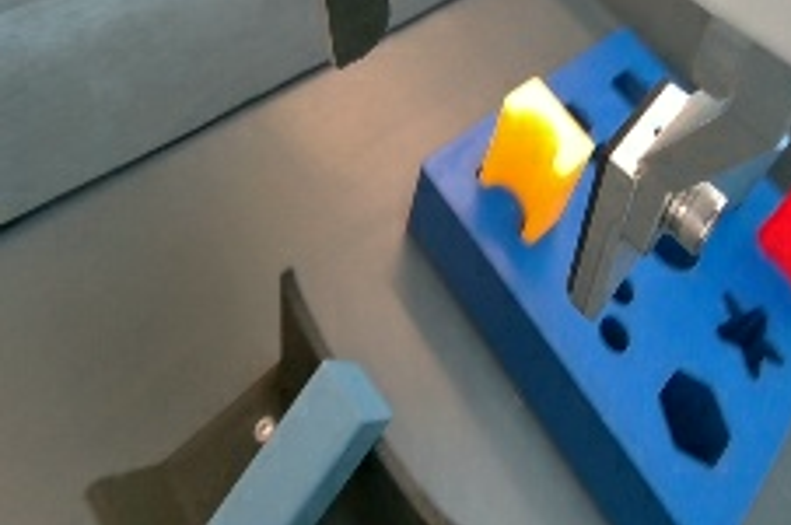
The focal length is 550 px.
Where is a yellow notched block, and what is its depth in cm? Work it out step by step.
Pixel: (540, 152)
Endpoints: (506, 184), (573, 117)
Apparent size = sqrt((573 - 506)^2 + (184 - 117)^2) = 95 px
True size: about 5.4 cm
Distance from the camera = focal length * true size / apparent size = 550 * 5.4 / 95 = 31.3 cm
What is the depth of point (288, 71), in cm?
40.3
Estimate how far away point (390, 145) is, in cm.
40.5
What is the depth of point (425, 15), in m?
0.48
